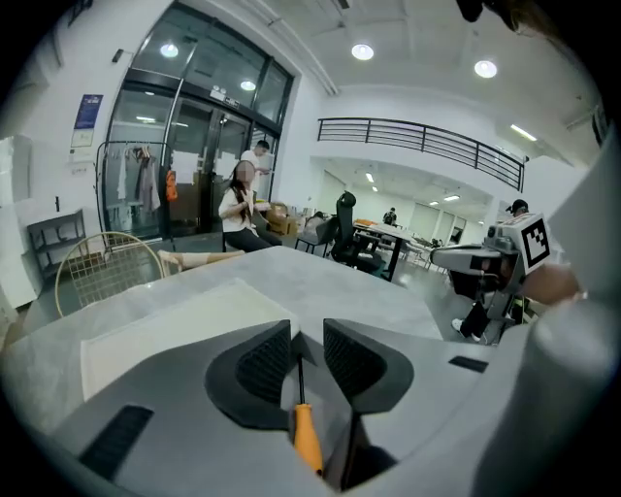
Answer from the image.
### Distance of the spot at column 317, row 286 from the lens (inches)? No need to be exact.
16 in

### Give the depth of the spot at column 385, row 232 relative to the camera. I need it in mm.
1790 mm

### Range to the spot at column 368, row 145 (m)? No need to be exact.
3.24 m

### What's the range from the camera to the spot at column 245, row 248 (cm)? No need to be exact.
118 cm

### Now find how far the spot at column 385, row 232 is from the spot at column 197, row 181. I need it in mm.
3130 mm

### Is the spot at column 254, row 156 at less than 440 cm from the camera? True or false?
True

